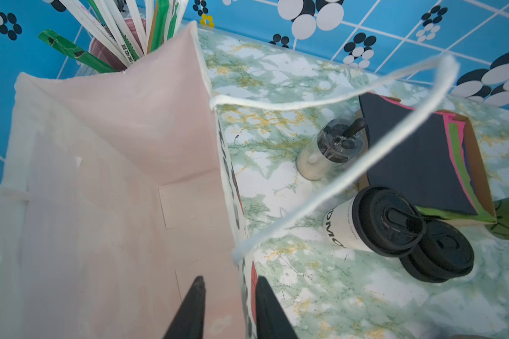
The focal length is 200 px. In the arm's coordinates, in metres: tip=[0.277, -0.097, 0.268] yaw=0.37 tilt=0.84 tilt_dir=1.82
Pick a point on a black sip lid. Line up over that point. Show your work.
Black sip lid: at (440, 259)
Spot straight below the gripper: (205, 263)
Offset right in the picture ≈ 0.361 m
Offset up in the picture ≈ 0.002 m
Picture right, in the arm's axes = (cos(yaw), sin(yaw)) = (cos(0.37), sin(0.37)) = (0.932, 0.362)
Picture up, in the arm's axes = (-sin(yaw), cos(yaw)) = (-0.362, 0.932)
Move = offset right × picture right + offset up × picture up = 0.361 × (0.932, 0.362) + 0.002 × (-0.362, 0.932) = (0.336, 0.133) m
Goal = tip + move = (0.277, -0.097) + (0.336, 0.133) = (0.613, 0.036) m
Length of the move = √(0.336² + 0.133²) = 0.361 m
Lined up to begin with (within 0.02 m)? 0.361 ≥ 0.02, so no
